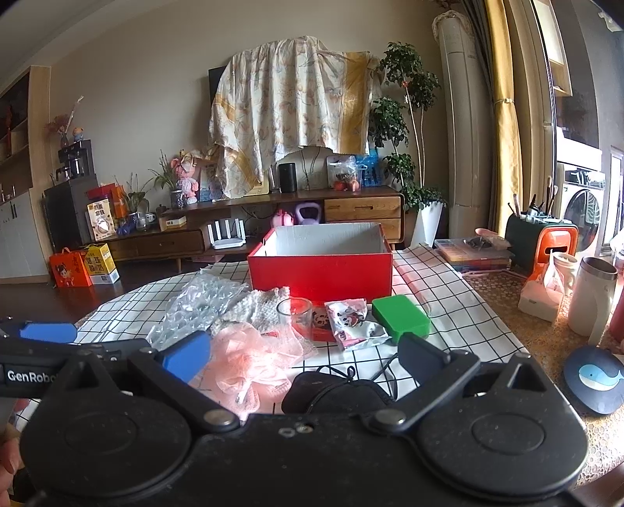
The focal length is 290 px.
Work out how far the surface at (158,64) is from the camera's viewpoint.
1.68 metres.
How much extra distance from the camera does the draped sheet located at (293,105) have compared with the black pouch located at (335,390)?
1.44 metres.
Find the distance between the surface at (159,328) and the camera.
0.44 metres.
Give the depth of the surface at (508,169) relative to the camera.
1.38 metres.
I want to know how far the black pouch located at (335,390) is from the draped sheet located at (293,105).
1.90 metres.
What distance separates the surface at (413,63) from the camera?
1.39 metres.
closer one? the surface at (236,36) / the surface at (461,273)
The surface at (461,273).
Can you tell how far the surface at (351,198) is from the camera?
1.78 metres.
